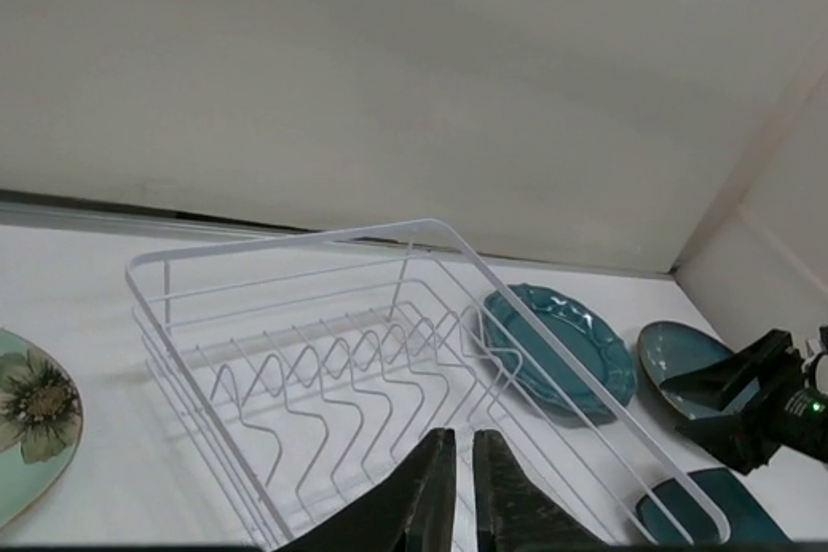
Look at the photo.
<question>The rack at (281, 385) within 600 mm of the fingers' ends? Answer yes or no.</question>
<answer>Yes.</answer>
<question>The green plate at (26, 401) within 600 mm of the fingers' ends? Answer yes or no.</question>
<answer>Yes.</answer>
